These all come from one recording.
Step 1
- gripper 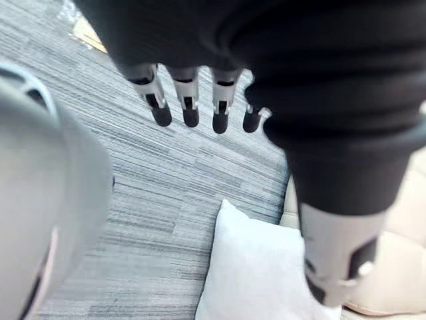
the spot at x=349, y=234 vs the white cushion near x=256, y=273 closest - the spot at x=349, y=234
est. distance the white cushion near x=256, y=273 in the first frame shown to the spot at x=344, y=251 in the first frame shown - 0.49 m
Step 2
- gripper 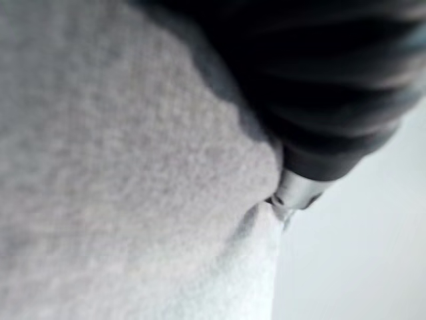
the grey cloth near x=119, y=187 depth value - 0.05 m
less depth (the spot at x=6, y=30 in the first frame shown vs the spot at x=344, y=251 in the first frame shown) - the spot at x=344, y=251 in the first frame shown
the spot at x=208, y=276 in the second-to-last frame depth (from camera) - 0.58 m
